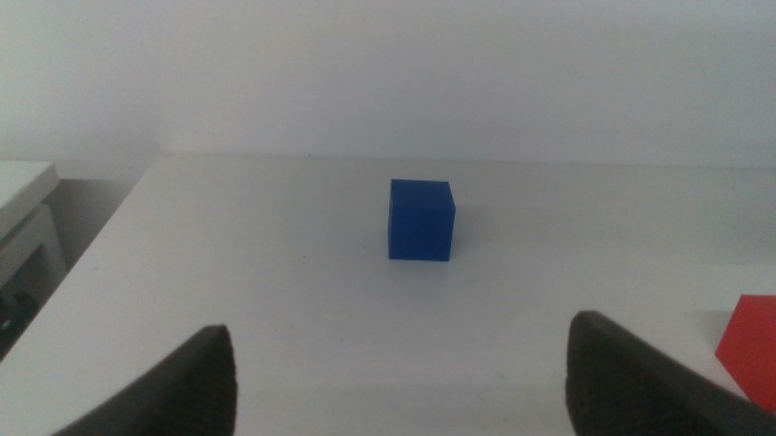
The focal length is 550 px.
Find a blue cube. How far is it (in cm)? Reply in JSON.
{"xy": [422, 218], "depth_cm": 43.9}
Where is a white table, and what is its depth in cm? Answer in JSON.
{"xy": [243, 279], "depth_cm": 43.3}
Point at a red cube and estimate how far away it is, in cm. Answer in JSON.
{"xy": [749, 351], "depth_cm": 33.7}
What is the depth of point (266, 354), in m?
0.359
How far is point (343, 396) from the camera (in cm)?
33.0
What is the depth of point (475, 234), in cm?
50.8
